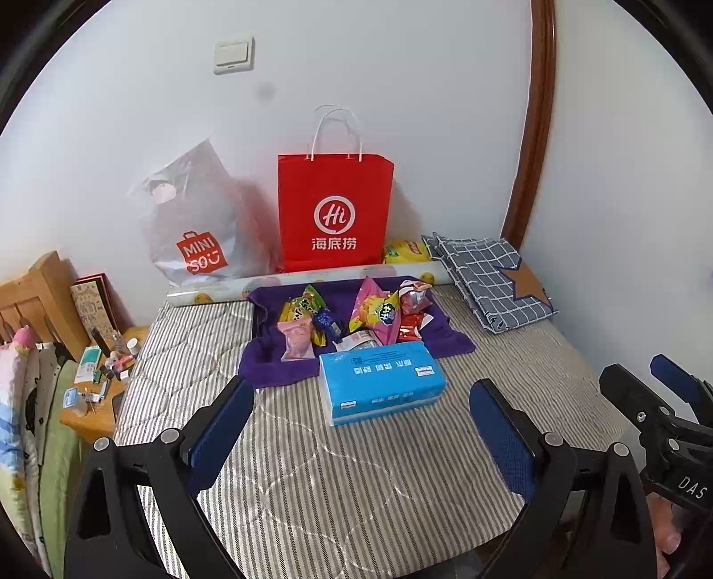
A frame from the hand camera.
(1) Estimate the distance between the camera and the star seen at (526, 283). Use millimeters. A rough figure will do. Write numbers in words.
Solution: six hundred thirteen millimetres
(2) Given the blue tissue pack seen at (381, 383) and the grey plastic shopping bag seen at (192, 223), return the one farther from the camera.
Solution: the grey plastic shopping bag
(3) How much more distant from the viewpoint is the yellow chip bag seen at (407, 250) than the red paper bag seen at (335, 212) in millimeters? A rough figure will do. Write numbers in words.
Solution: one hundred forty-two millimetres
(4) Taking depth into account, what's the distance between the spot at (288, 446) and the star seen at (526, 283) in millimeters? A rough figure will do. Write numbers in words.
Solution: six hundred forty-four millimetres
